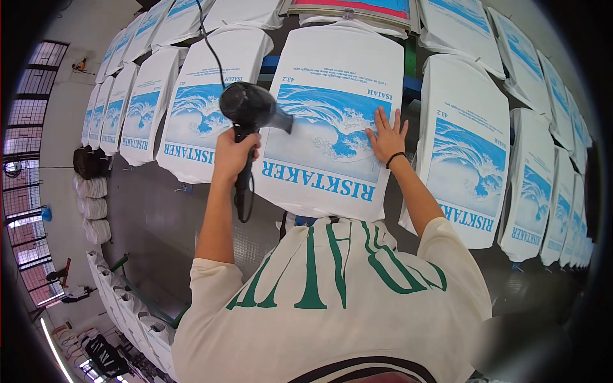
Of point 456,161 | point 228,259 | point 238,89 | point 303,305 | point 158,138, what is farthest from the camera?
point 158,138

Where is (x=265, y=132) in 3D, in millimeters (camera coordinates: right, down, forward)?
(-111, -190, 598)

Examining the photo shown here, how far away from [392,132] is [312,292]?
453 mm

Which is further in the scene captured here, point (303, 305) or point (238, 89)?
point (238, 89)

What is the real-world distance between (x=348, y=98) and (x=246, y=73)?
371mm

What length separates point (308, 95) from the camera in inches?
21.87

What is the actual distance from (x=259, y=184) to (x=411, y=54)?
82.4 centimetres

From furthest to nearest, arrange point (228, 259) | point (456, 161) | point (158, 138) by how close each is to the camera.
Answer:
1. point (158, 138)
2. point (456, 161)
3. point (228, 259)

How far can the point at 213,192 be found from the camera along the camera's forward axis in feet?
1.11

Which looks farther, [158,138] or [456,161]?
[158,138]

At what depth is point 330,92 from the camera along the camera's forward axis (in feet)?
1.79

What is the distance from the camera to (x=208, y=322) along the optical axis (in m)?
0.18

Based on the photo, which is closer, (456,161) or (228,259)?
(228,259)

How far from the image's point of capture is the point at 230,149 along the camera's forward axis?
338mm

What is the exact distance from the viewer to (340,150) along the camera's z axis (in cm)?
55.3

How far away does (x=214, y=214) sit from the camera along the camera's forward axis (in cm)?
34.1

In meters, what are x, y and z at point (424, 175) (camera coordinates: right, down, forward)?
(0.372, -0.049, 0.507)

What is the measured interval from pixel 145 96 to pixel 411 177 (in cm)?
124.3

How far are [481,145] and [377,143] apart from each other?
41.1cm

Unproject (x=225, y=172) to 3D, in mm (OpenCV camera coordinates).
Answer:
(-137, -35, 337)

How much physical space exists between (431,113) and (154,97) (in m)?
1.21

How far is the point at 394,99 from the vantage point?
1.640 ft

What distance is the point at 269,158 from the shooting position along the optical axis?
0.60 metres
